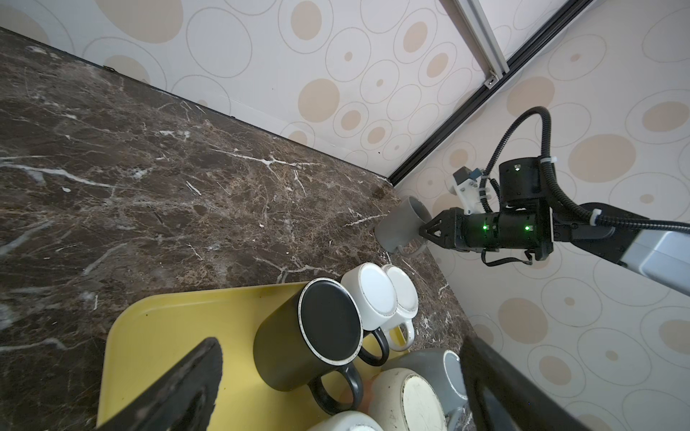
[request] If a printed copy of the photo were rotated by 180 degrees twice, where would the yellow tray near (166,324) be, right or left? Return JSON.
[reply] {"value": "left"}
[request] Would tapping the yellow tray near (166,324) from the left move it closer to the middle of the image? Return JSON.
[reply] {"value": "yes"}
